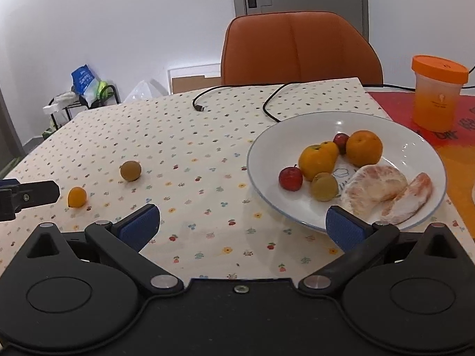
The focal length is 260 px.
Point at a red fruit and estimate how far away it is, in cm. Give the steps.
Pixel: (291, 179)
Opposite edges: (278, 178), (303, 178)
Size in the image = 303 - 278 = 25 px
Actual size ≈ 2.4 cm
Distance = focal length * actual size / size in the image = 260 * 2.4 / 25 = 25.0 cm
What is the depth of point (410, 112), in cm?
39.8
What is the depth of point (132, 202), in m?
0.276
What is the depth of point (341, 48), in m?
0.679
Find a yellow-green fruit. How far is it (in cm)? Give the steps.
Pixel: (324, 188)
Opposite edges: (324, 172), (324, 201)
Size in the image = 201 - 172 = 29 px
Actual size ≈ 2.7 cm
Distance = focal length * actual size / size in the image = 260 * 2.7 / 29 = 24.2 cm
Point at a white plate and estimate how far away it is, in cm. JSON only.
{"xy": [277, 149], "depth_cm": 29.4}
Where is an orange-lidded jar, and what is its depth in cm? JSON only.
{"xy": [440, 78], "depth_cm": 28.8}
